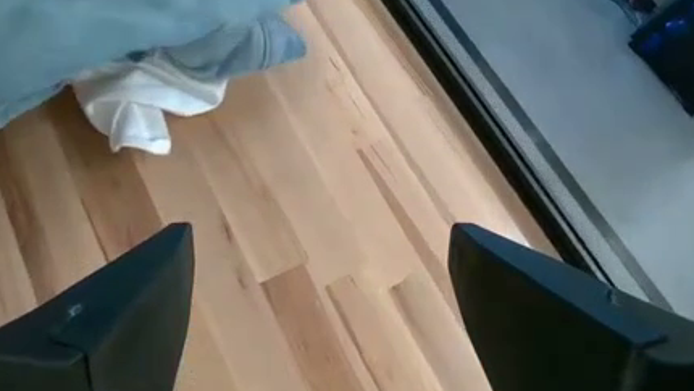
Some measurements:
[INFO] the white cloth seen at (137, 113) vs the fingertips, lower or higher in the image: Higher.
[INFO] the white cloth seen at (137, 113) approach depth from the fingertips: 22.7 cm.
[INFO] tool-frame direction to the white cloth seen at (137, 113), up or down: Down.
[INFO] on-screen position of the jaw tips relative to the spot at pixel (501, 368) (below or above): Above.
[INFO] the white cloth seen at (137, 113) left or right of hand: Left.
